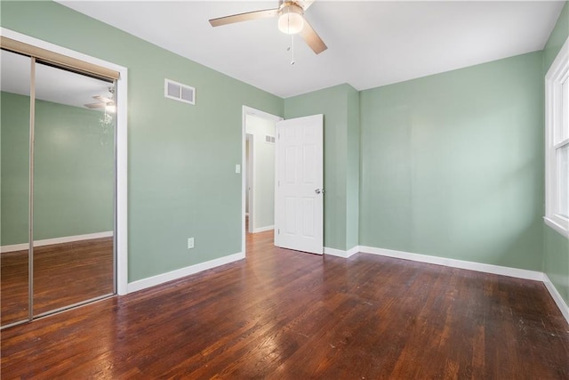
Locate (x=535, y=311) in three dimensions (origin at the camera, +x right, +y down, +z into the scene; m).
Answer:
(2.23, 1.08, 2.32)

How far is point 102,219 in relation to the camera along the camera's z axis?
2.63 metres

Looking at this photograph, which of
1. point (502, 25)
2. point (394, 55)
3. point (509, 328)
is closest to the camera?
point (509, 328)

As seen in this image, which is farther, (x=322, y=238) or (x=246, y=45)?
(x=322, y=238)

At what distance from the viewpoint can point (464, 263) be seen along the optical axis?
345cm

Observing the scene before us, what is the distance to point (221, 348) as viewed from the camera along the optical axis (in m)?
1.79

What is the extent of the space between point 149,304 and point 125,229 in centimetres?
79

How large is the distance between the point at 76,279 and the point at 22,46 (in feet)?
7.11

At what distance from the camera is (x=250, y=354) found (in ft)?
5.67

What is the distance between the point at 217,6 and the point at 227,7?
0.27 ft

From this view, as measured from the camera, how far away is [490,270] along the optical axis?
3.28 metres

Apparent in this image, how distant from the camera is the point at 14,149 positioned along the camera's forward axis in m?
2.14

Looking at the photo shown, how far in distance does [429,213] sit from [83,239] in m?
4.27

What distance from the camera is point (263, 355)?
5.64ft

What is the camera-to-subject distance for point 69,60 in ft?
7.54

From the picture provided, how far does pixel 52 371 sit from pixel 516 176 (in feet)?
15.1

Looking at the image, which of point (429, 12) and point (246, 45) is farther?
point (246, 45)

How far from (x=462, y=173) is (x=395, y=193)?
912 mm

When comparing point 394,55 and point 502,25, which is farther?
point 394,55

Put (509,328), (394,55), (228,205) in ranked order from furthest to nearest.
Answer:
(228,205) → (394,55) → (509,328)

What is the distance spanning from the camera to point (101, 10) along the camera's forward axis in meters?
2.31

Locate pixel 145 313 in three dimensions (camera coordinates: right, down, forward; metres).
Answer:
(-1.21, 1.07, 2.27)

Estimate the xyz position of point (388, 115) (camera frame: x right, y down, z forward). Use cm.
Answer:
(163, -117, 407)
